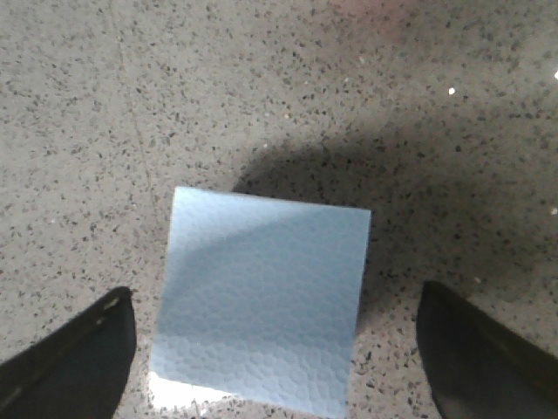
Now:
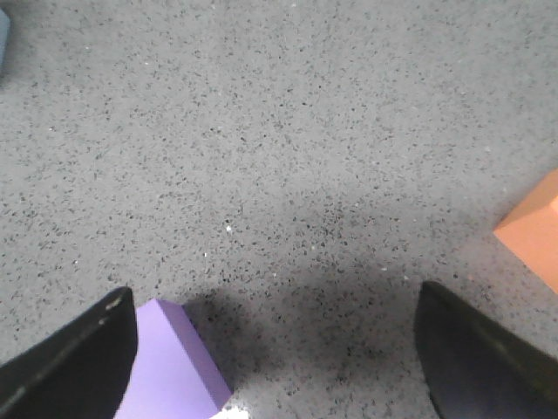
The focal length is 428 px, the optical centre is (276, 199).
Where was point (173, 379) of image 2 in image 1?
out of view
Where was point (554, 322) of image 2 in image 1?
out of view
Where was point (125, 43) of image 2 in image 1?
[31, 304]
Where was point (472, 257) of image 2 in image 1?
out of view
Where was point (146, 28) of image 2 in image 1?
[51, 270]
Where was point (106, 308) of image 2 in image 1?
on the gripper
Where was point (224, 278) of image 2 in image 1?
out of view
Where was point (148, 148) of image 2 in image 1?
out of view
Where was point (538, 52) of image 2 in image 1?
out of view
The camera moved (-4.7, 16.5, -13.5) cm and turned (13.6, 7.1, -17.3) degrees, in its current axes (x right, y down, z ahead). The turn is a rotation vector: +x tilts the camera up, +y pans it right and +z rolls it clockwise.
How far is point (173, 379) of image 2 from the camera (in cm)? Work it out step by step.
Match in image 1: out of view, so can't triangulate
Depth by eye ≈ 19.0 cm
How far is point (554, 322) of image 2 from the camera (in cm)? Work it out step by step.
Match in image 1: out of view, so can't triangulate
Depth by eye ≈ 25.7 cm
